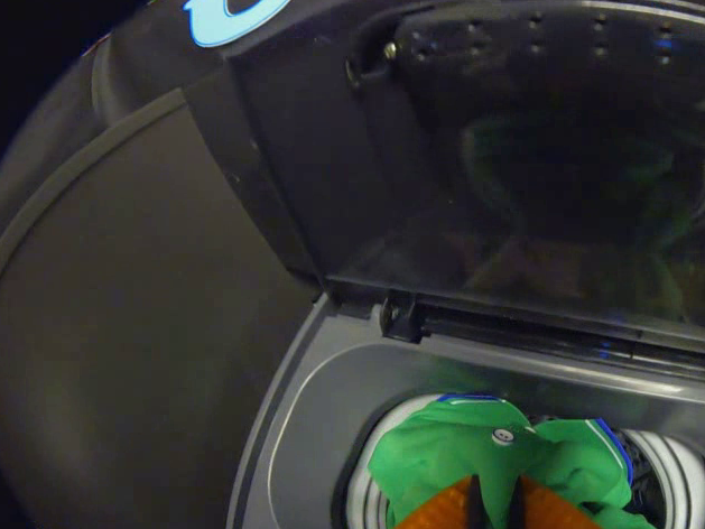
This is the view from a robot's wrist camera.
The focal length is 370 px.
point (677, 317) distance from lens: 12.9 centimetres.
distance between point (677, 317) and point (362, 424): 22.6 centimetres.
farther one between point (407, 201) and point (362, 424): Point (362, 424).
